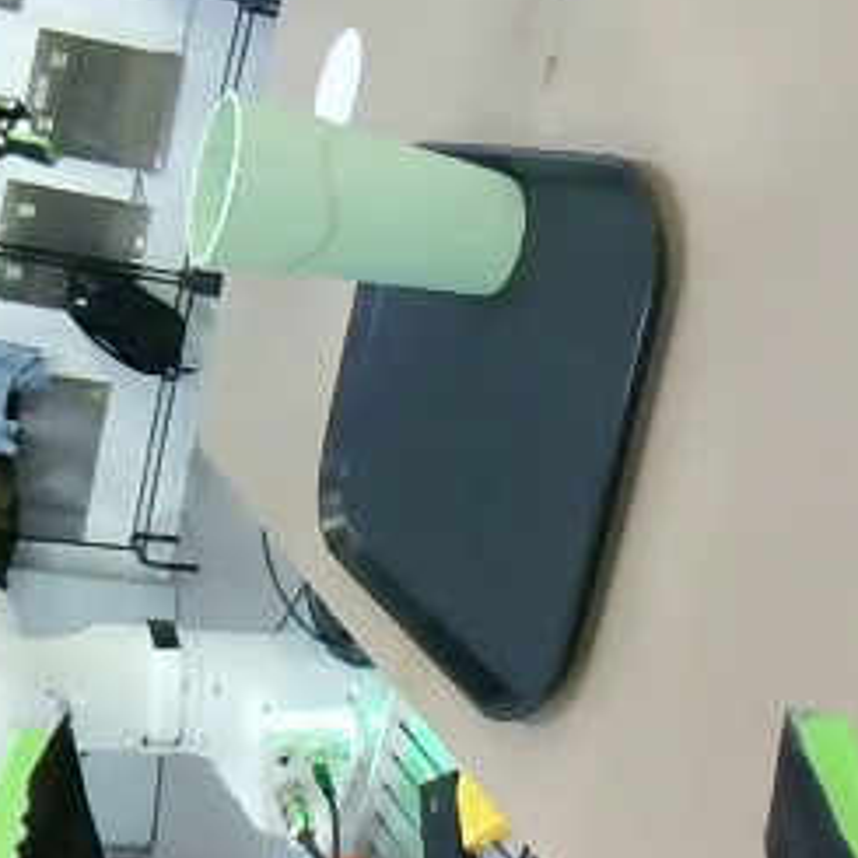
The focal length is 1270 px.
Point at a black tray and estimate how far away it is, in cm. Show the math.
Location: (481, 418)
Edges: (433, 657), (541, 153)
Span in the image = sqrt((541 - 433)**2 + (657 - 153)**2) = 515 px
Real span ~ 26.2 cm
Distance from the camera = focal length * real span / span in the image = 1270 * 26.2 / 515 = 64.6 cm
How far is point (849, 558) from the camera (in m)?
0.398
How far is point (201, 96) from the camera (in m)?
4.323
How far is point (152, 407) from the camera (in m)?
4.489
